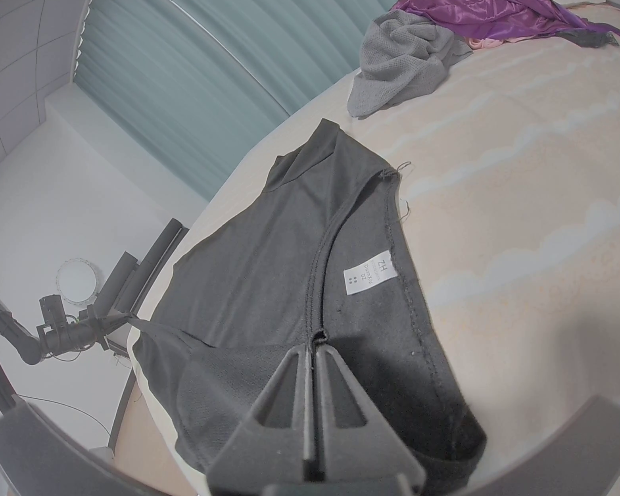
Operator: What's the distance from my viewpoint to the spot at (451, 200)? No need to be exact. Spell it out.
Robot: one hundred nine millimetres
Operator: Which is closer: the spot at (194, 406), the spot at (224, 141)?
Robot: the spot at (194, 406)
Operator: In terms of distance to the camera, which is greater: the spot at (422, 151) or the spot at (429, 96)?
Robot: the spot at (429, 96)
